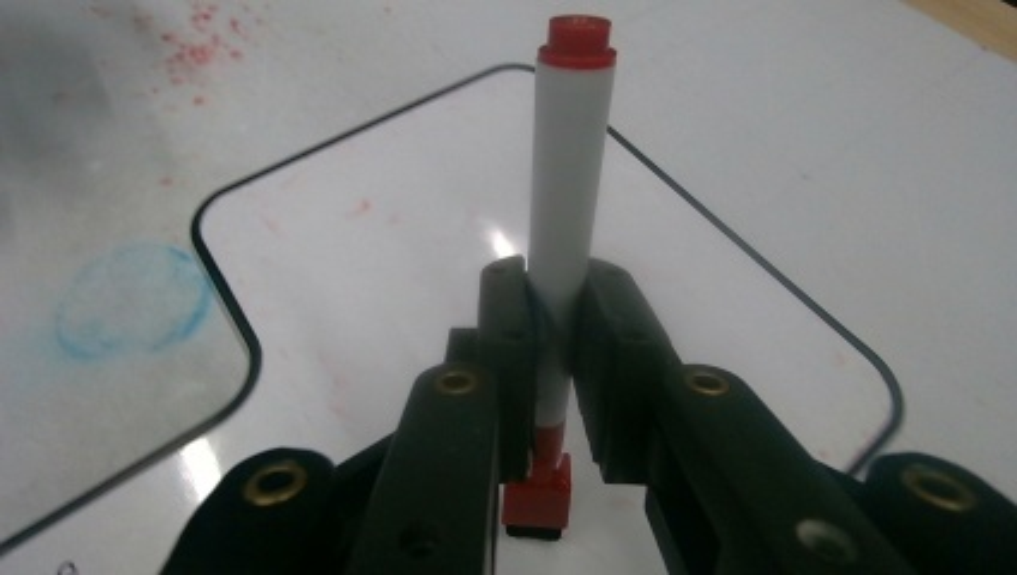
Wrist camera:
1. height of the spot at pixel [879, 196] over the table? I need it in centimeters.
About 0.0 cm.
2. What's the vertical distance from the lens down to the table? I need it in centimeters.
About 15.3 cm.
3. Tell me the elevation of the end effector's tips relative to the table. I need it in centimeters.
About 5.4 cm.
